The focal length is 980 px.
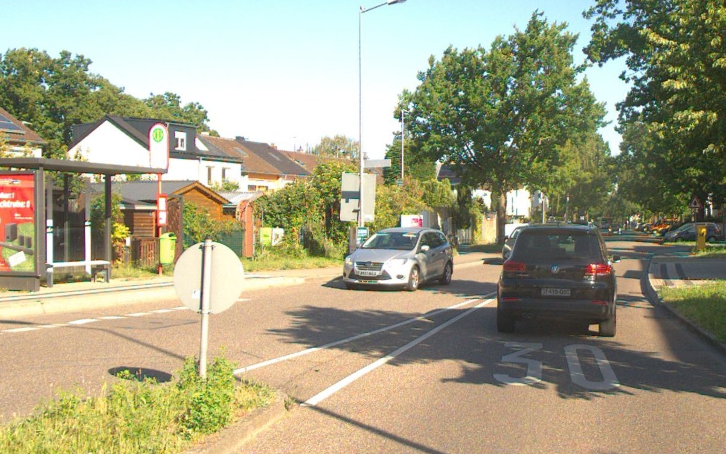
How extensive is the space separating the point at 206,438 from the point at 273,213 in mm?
29896

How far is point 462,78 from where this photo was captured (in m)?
58.5

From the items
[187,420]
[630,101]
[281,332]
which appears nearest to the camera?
[187,420]

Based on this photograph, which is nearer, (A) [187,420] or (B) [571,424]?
(A) [187,420]

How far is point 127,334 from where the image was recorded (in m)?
13.4

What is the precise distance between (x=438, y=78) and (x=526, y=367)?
51251 millimetres

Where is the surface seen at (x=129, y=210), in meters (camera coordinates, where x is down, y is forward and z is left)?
(-0.40, 24.82, 5.77)

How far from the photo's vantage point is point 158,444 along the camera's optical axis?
20.0 feet

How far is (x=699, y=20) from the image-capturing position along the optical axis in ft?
55.9

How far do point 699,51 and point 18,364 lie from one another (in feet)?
40.5

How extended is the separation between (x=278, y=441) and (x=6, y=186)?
13.7 meters

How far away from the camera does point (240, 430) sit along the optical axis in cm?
677

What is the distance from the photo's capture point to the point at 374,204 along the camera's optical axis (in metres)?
34.7

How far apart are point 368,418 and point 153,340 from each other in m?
5.62

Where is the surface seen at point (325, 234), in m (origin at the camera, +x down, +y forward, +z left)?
(0.26, 38.94, 1.48)

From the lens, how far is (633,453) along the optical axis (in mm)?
6700

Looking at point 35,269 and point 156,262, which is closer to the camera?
point 35,269

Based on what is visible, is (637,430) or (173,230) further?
(173,230)

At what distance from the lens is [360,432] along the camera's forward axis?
289 inches

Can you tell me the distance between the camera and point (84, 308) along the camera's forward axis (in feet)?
56.3

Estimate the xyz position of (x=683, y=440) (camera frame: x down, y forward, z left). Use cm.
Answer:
(152, 714, -240)

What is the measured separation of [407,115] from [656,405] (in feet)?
164

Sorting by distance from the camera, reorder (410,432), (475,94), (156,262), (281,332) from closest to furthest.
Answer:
(410,432)
(281,332)
(156,262)
(475,94)
